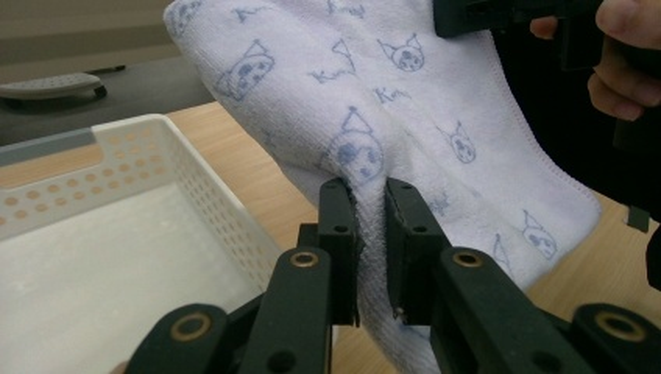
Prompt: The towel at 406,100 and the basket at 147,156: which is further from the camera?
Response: the basket

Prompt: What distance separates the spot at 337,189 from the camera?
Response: 99 mm

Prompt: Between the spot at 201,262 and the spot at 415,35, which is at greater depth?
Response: the spot at 201,262

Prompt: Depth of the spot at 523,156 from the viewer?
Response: 194 mm

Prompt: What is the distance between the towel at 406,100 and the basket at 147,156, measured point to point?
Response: 288 mm

